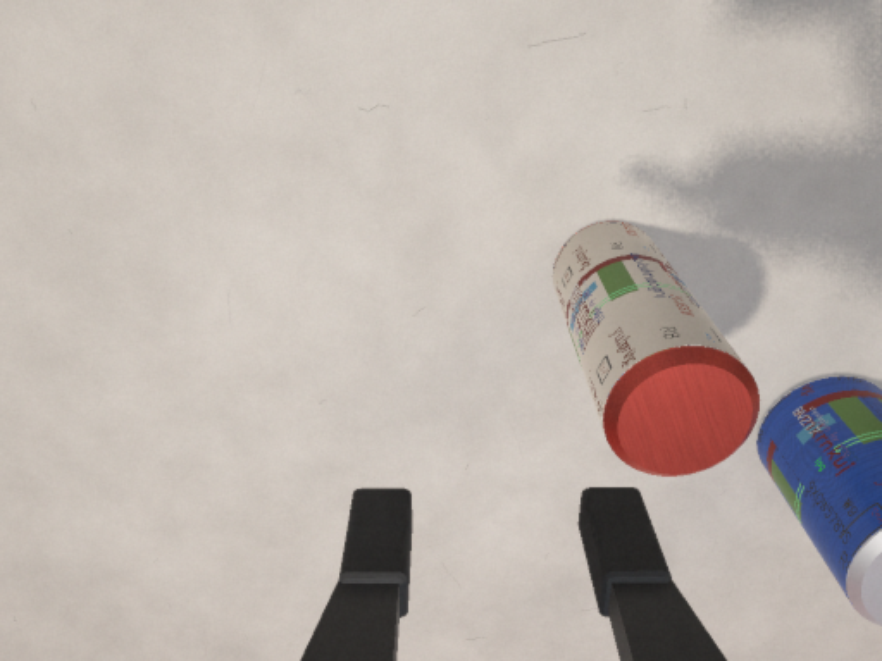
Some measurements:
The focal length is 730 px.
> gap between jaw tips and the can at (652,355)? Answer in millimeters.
The gap is 145 millimeters.
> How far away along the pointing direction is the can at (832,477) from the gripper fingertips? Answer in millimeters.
Something like 186 millimeters.
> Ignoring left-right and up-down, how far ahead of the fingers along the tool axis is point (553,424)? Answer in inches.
About 10.0 inches.
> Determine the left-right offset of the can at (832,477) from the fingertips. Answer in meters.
My estimate is 0.174 meters to the right.
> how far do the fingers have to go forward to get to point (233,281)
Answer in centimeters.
Looks like 25.3 centimeters.
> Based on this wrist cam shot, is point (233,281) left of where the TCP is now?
yep
